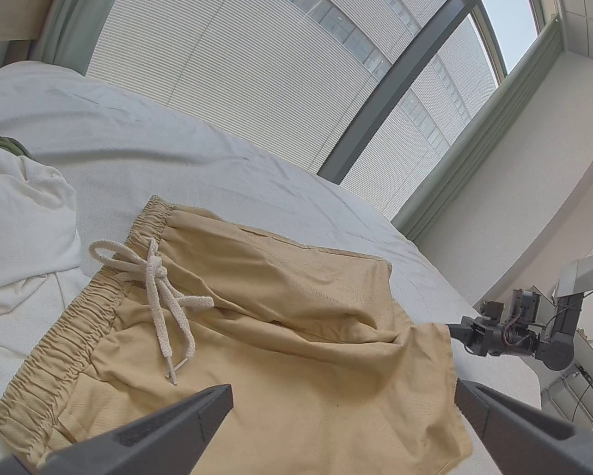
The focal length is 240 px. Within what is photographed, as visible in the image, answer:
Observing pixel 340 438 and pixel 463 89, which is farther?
pixel 463 89

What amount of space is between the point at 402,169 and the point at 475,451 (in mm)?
1709

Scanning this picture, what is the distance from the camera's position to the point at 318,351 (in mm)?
209

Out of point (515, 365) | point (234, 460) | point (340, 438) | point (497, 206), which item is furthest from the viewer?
point (497, 206)

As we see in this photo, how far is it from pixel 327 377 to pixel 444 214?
2093 millimetres

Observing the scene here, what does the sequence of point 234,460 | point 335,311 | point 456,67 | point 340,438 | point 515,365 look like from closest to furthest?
point 234,460 < point 340,438 < point 335,311 < point 515,365 < point 456,67

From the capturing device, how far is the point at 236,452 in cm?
12.6

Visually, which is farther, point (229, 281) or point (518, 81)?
point (518, 81)

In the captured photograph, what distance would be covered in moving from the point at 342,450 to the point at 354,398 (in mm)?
61

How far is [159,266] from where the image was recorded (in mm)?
177

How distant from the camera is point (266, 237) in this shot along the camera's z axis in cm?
39.9

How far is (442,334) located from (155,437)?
1.211 ft

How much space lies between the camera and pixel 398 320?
39.3cm

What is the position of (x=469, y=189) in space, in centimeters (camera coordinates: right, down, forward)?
(146.2, -45.4, 172.1)

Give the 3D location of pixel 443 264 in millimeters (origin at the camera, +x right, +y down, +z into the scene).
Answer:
(1248, 211, 1784)

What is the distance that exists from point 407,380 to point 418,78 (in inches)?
64.31

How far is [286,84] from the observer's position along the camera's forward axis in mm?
1110

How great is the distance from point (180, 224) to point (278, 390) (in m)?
0.180

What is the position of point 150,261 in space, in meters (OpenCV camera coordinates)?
(-0.113, 0.015, 0.174)

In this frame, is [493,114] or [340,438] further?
[493,114]

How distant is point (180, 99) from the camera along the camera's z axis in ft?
3.128

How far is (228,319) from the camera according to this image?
0.202 m

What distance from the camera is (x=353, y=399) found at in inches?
8.21
